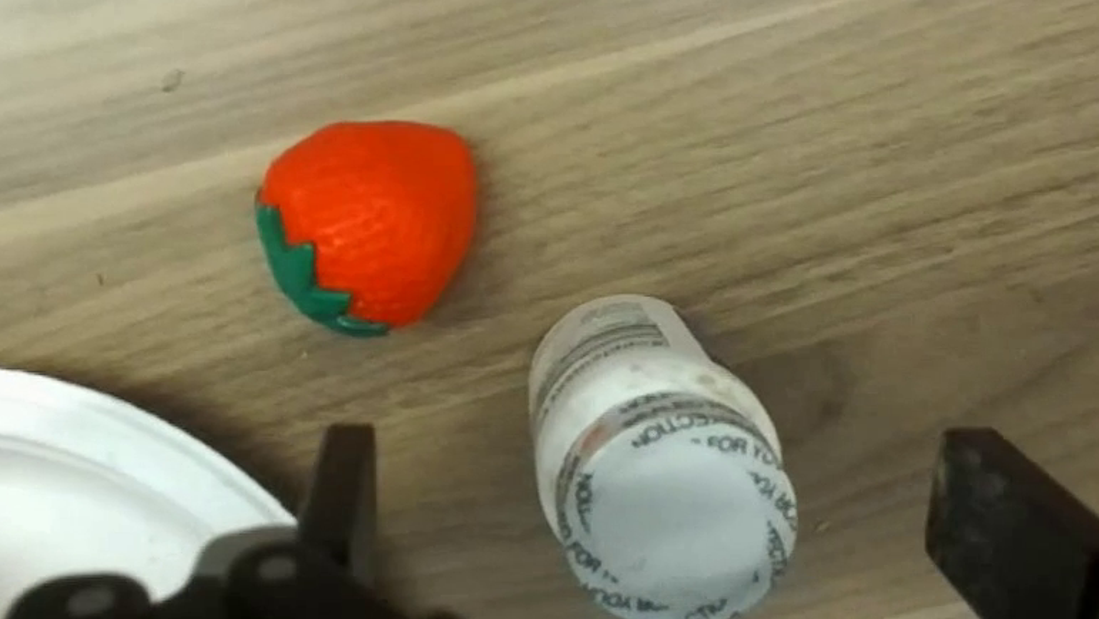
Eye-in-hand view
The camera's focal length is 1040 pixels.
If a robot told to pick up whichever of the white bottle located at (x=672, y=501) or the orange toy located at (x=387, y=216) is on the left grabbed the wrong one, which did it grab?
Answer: The white bottle.
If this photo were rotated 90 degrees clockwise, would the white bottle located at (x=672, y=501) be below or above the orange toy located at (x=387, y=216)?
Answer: Below.
